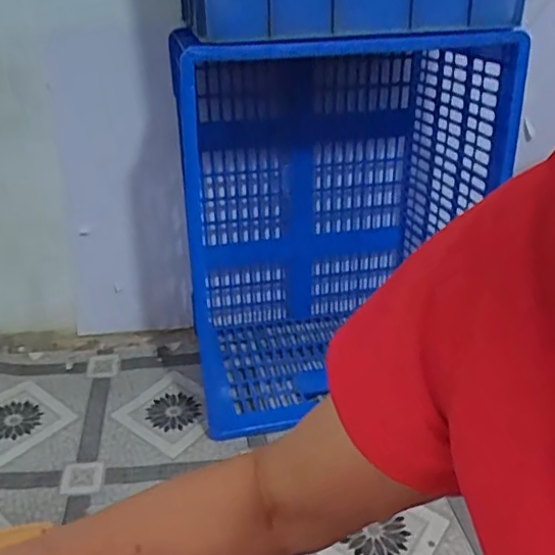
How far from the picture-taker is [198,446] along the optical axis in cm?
135.5

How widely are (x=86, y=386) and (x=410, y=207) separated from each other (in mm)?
966

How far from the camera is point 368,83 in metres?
1.590

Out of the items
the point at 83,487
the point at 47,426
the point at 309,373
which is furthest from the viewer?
the point at 309,373

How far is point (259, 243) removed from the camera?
1700 millimetres

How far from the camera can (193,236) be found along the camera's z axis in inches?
64.64

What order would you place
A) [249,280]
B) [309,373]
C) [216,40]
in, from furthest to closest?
[249,280] > [309,373] > [216,40]

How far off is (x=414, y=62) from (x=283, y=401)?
2.961 feet

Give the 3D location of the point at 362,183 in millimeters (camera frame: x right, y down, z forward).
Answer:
(233, -259, 1703)

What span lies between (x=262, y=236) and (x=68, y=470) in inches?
30.48

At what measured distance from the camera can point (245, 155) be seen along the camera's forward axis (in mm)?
1595

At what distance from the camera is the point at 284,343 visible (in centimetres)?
171.0

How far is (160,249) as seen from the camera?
169.1 centimetres

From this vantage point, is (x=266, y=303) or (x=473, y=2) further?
(x=266, y=303)

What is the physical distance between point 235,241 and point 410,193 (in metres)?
0.498

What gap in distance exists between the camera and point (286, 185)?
5.445 feet

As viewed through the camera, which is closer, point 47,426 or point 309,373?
point 47,426

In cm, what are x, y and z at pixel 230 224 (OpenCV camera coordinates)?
(-12.7, -14.1, 165.9)

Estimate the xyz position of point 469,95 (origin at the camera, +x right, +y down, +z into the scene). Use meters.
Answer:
(0.417, -0.395, 1.351)

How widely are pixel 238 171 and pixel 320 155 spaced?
0.227 metres

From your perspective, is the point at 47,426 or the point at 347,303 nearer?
the point at 47,426

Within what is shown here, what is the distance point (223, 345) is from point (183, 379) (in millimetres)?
166

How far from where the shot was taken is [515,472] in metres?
0.217
